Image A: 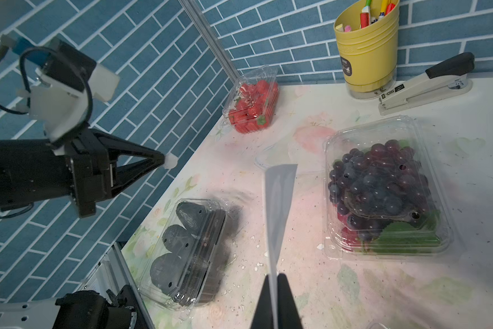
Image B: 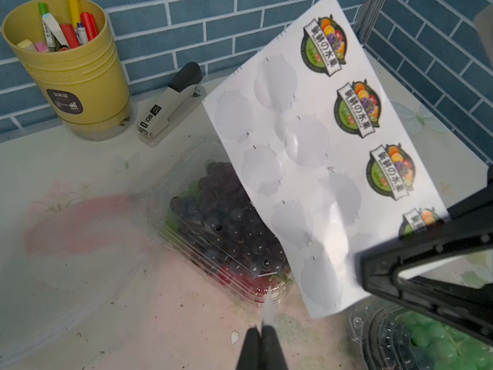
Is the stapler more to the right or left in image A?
right
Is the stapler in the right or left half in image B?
left
